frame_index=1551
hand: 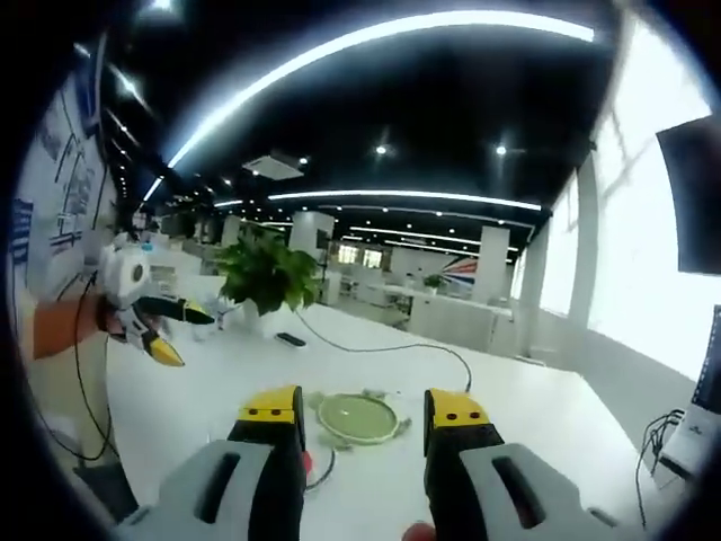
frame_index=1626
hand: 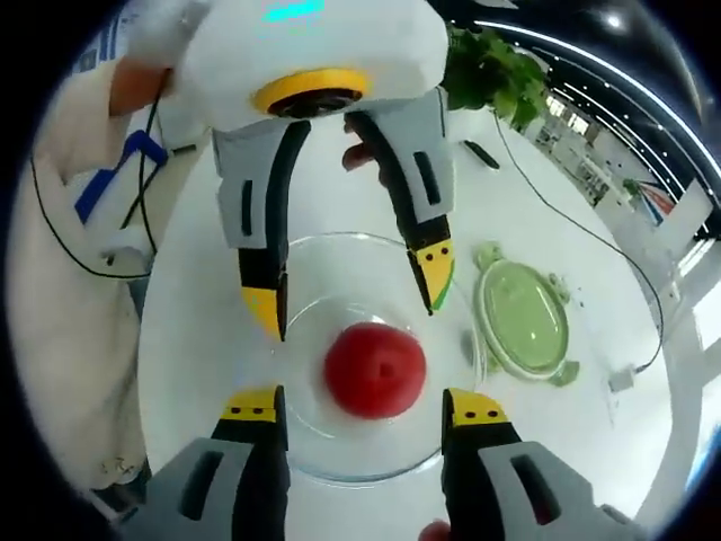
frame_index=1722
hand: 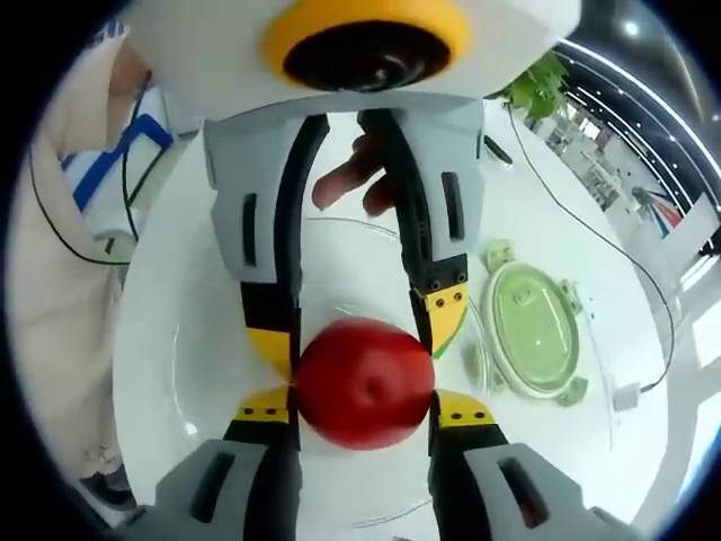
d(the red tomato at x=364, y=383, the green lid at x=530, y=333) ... 0.21 m
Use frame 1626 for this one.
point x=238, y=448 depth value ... 0.05 m
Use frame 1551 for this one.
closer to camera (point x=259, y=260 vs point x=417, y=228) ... point x=259, y=260
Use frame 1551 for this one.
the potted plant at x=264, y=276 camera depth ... 0.63 m
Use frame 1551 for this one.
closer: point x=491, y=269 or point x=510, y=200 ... point x=510, y=200
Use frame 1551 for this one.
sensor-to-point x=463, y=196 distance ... 3.91 m
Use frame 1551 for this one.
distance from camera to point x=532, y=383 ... 0.65 m
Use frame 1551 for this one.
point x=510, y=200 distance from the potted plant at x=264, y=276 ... 4.17 m
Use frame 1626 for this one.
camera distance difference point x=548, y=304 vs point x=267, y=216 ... 0.16 m
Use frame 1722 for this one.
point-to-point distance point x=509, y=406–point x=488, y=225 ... 0.22 m
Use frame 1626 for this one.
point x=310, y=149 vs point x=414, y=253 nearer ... point x=414, y=253
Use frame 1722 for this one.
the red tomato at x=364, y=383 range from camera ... 0.09 m
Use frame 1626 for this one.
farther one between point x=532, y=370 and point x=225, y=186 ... point x=532, y=370
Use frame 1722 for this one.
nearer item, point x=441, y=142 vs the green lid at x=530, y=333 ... point x=441, y=142
